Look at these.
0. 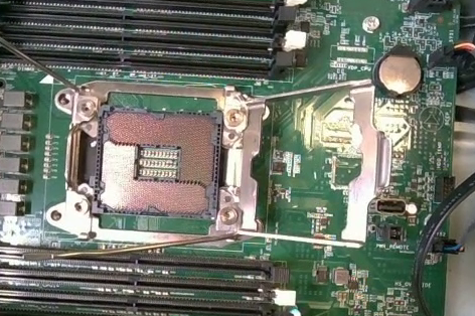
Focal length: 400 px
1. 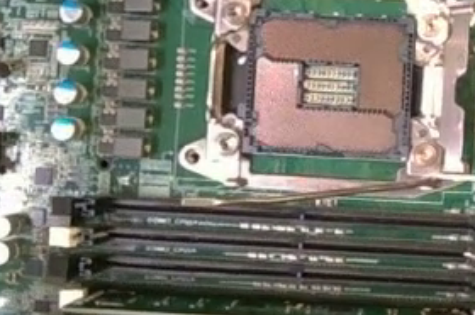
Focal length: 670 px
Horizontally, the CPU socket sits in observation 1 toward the right.
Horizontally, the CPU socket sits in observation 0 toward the left.
